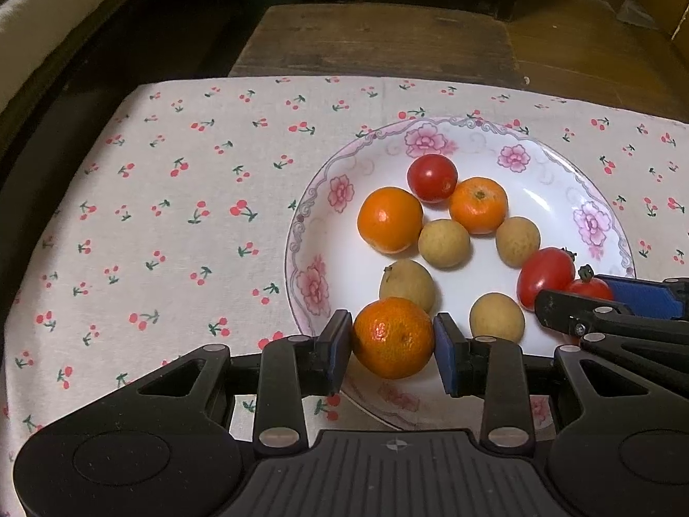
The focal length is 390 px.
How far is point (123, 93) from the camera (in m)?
0.29
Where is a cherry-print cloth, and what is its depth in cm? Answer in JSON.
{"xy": [158, 258], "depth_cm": 20.5}
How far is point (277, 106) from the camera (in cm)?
28.1
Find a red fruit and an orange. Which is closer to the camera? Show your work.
Red fruit: pixel (548, 270), depth: about 18.8 cm
Orange: pixel (392, 340), depth: about 14.0 cm
Comparison: 14.0 < 18.8
Closer to the camera: orange
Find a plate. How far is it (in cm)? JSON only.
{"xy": [332, 270], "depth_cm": 19.8}
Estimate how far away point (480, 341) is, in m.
0.11
